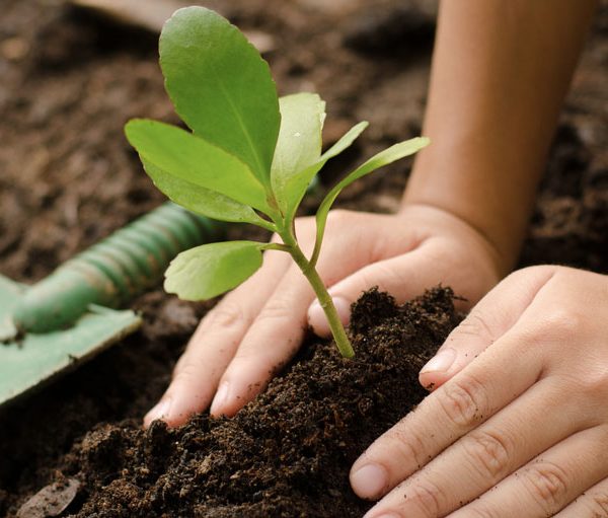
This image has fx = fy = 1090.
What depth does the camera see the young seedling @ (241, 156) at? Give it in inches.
~13.6 in
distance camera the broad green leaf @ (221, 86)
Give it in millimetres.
~336 mm
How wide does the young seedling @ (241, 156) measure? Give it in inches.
~3.3 in
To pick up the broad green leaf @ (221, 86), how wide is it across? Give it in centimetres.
~3.1 cm
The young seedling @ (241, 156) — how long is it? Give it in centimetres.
~11.9 cm
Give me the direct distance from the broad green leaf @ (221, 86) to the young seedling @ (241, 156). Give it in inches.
~0.9 in
